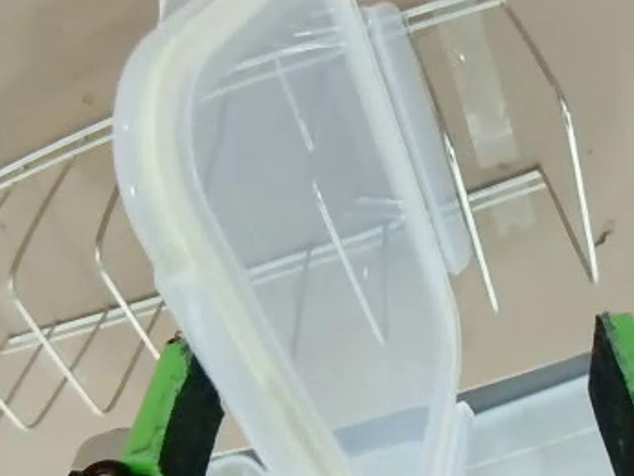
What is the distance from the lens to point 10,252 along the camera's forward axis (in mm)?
323

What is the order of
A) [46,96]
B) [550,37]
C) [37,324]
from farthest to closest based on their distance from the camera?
[37,324], [46,96], [550,37]

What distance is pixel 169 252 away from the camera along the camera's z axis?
0.125 m

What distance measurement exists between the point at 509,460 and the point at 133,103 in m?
1.484

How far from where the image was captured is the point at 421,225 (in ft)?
0.941

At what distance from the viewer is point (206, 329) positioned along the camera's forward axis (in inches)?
5.10

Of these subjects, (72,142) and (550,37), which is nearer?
(550,37)

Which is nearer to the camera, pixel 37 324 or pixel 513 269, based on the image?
pixel 513 269

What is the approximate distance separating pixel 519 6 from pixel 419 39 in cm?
4.2

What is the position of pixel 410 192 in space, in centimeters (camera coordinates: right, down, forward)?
(3.9, -1.9, 27.9)

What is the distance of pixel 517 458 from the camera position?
141.7cm

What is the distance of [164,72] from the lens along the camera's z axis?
0.124 metres

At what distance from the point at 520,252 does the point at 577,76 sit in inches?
3.56

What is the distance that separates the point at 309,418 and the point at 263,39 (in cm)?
9.6

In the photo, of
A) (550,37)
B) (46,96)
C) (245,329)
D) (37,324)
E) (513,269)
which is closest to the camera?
(245,329)

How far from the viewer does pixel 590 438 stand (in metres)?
1.365

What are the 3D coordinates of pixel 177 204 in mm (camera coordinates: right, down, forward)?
(-26, -6, 123)

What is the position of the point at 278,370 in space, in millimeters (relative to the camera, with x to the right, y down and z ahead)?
(-8, 28, 139)

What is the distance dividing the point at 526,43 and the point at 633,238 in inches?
4.61

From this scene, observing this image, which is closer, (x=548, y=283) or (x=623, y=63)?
(x=623, y=63)

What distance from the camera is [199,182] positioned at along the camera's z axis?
0.130 metres

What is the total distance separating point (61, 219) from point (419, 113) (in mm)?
177

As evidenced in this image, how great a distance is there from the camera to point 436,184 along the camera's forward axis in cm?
28.7
